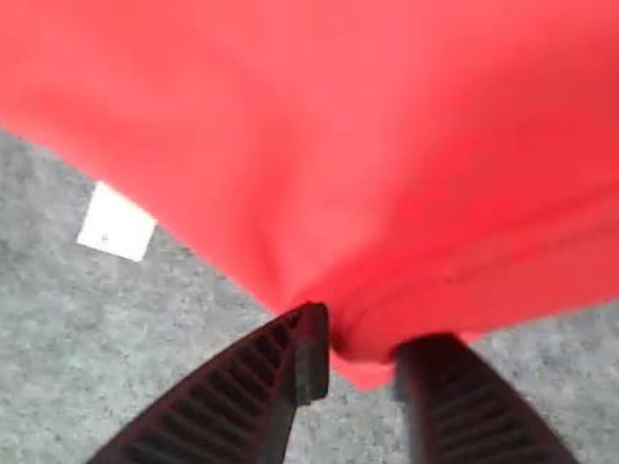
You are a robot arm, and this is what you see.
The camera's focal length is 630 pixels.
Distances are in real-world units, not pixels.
The straight-line distance between point <494, 69> and point <266, 262> is 7.1cm.
The camera sees point <494, 69> at a depth of 13.1cm.
Between point <515, 336> and point <266, 262>, the more distant from the lens is point <515, 336>.
Point <14, 220> lies at roughly 18.7cm from the camera.
Point <55, 110> and point <180, 117> are 3.1cm apart.
In camera coordinates, point <55, 110> has a depth of 15.3cm.
